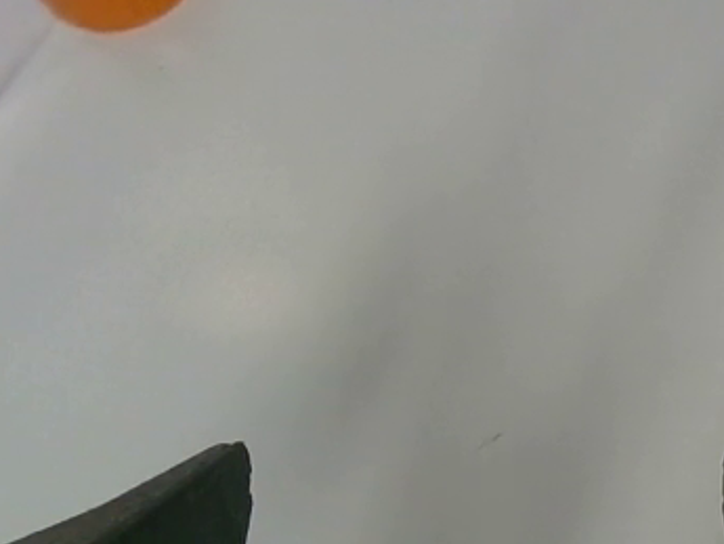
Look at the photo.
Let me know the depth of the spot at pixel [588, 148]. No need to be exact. 39 centimetres
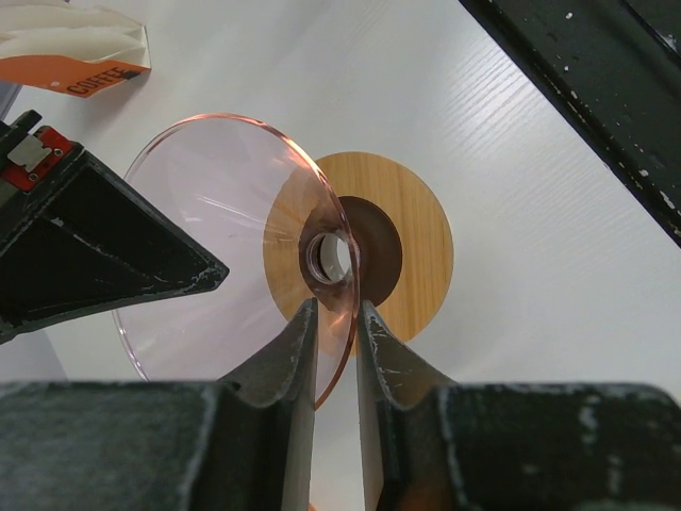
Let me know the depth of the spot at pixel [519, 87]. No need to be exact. 33 centimetres
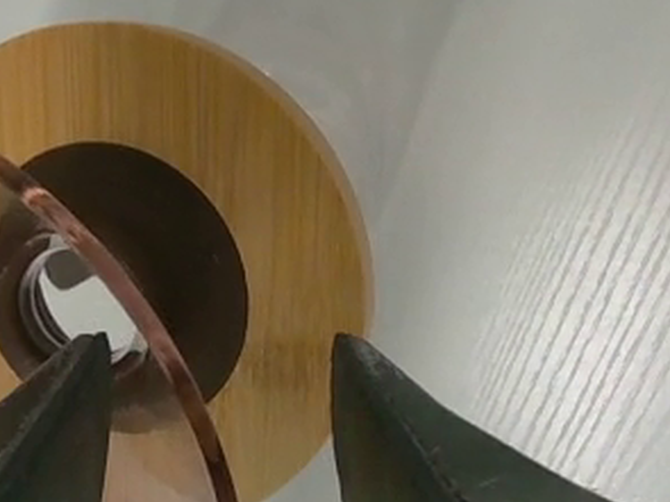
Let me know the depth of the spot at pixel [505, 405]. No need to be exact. 34 centimetres
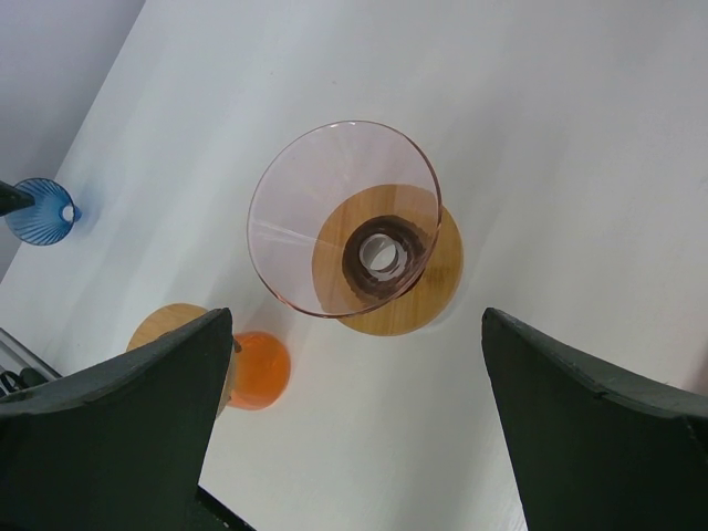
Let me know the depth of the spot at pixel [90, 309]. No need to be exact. 63 centimetres
